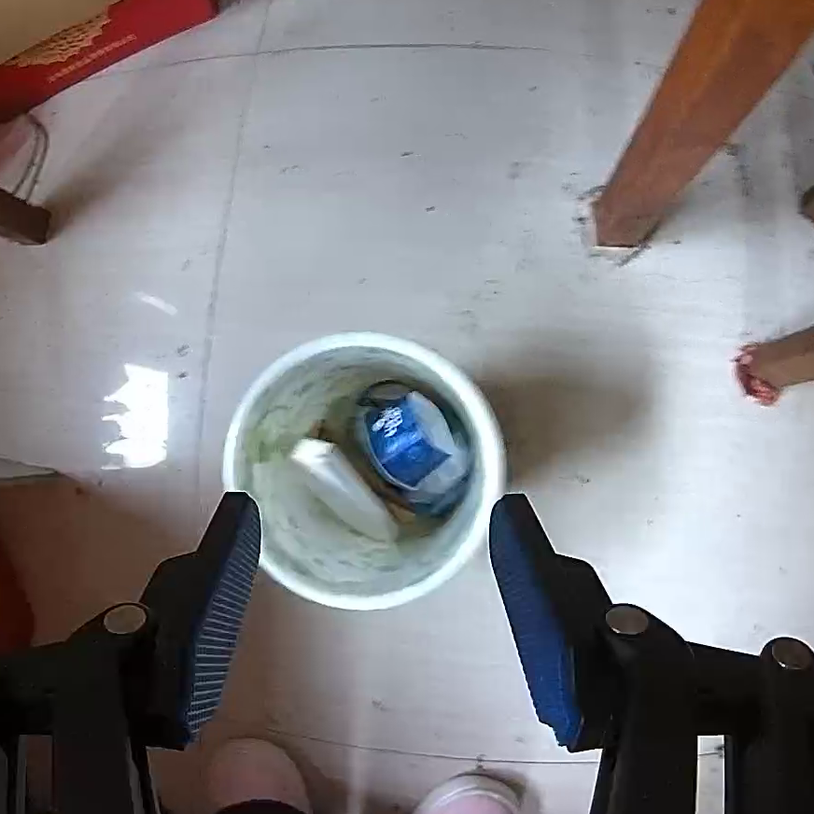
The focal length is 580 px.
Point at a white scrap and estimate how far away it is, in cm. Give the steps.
Location: (344, 489)
Opposite edges: (296, 443), (394, 539)
Span in pixels = sqrt((394 - 296)^2 + (539 - 443)^2) = 137 px
True span ≈ 10.5 cm
Depth = focal length * true span / span in pixels = 580 * 10.5 / 137 = 44.5 cm
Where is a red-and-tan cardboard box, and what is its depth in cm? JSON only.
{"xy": [60, 4], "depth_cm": 49.4}
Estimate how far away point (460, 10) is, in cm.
57.2
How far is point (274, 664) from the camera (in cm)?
52.5
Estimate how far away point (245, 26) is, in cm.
61.4
